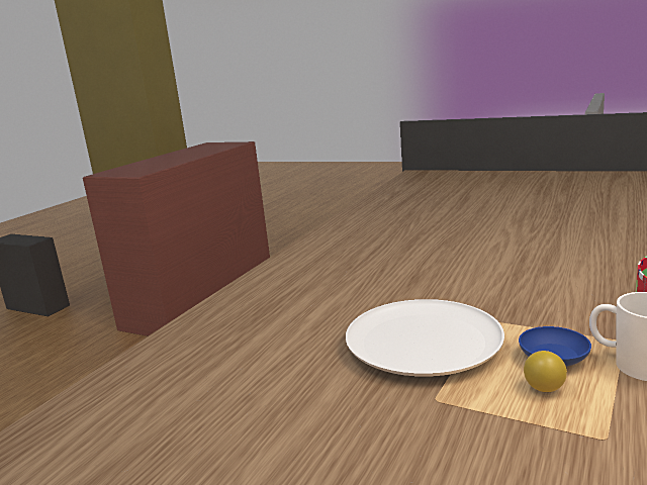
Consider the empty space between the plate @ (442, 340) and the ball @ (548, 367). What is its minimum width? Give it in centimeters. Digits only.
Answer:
5.6
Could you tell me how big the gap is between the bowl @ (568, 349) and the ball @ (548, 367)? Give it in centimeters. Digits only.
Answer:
0.9
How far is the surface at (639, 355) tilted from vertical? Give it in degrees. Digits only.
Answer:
3
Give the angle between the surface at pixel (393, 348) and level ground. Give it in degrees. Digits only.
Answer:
0
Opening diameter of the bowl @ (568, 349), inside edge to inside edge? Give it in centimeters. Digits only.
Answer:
9.8
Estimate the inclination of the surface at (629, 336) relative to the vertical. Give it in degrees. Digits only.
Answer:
3
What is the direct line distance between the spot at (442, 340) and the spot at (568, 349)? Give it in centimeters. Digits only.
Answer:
19.5
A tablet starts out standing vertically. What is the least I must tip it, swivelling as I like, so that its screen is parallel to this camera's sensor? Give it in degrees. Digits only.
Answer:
18
